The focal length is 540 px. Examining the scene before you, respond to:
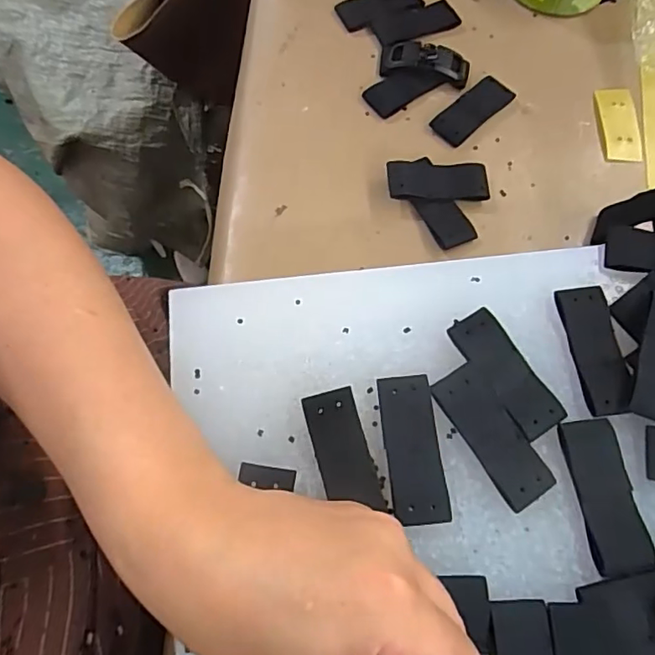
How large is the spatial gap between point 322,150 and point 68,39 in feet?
2.111

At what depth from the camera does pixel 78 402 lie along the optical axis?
0.207 meters

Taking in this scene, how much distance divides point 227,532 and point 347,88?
30.9cm

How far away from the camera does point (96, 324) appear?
22.4 centimetres

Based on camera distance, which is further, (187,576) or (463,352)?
(463,352)

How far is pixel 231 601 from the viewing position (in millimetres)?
179

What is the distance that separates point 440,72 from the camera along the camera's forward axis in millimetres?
378

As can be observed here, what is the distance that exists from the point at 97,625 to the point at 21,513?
0.076m

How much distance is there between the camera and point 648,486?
25.9 centimetres

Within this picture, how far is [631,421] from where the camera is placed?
0.871 feet

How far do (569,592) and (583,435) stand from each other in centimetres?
6.9

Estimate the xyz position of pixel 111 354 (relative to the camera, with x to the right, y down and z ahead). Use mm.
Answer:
(-86, 10, 220)

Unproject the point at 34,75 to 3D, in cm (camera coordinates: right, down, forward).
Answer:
(-42.5, -36.7, 78.0)

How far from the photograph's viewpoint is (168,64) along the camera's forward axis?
25.69 inches

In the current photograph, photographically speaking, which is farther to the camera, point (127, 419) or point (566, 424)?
point (566, 424)

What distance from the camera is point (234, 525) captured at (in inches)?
7.66

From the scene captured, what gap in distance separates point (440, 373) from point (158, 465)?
14.0 centimetres

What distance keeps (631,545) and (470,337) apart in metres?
0.115

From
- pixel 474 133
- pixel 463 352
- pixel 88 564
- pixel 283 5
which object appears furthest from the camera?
pixel 283 5

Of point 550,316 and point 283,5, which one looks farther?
point 283,5

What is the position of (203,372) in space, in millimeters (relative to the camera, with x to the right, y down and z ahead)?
(-61, 21, 271)

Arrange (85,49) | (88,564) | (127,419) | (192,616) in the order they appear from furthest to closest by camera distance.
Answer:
(85,49)
(88,564)
(127,419)
(192,616)

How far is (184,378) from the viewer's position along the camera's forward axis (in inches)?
10.60
